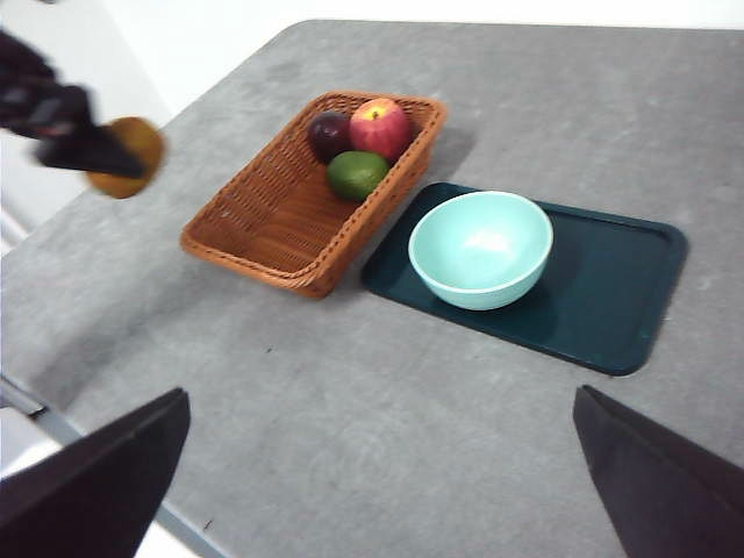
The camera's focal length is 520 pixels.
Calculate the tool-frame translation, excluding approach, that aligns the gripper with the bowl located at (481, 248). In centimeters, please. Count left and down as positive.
-9.5, 8.1
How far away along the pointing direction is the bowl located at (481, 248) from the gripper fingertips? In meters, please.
0.368
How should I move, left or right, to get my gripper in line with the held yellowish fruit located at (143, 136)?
left
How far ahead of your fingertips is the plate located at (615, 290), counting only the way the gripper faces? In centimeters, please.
30.5
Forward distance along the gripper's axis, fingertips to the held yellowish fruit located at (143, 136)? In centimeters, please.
33.9
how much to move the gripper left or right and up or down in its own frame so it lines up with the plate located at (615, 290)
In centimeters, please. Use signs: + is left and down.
-19.7, 9.8
